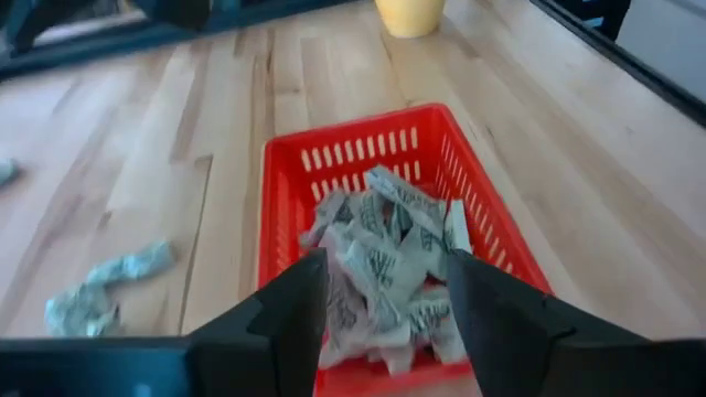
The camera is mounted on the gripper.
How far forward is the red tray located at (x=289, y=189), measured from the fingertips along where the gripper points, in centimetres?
11.8 cm
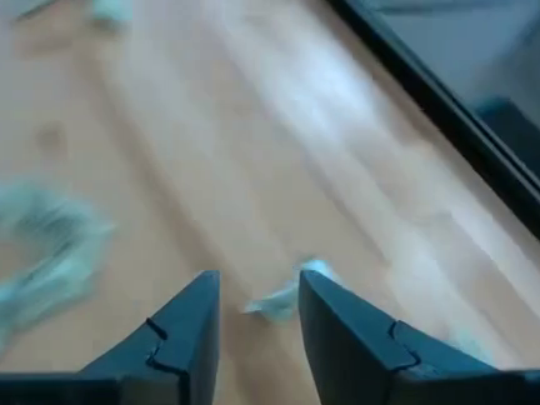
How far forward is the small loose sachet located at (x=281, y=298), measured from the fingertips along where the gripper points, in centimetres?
8.7 cm
